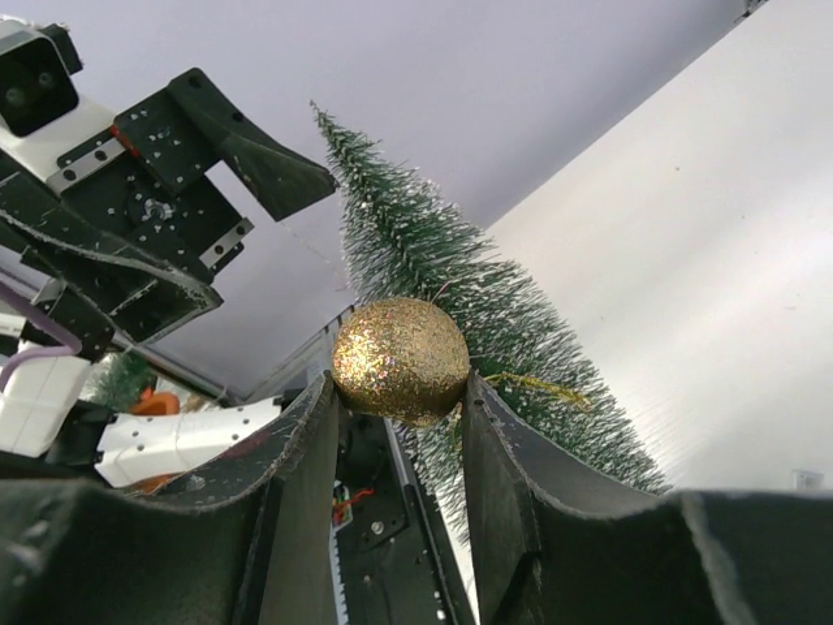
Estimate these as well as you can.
**Hey, could you tell me where the tree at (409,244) sits relative to the gripper camera? Give me x, y, z in millimetres, with the axes defined as x right, y up, z backward.**
(-3, 31, -218)

**What is the camera-relative position of the glossy brown ball ornament, in millimetres, with the axes x right, y up, z backward?**
(-4, -9, -125)

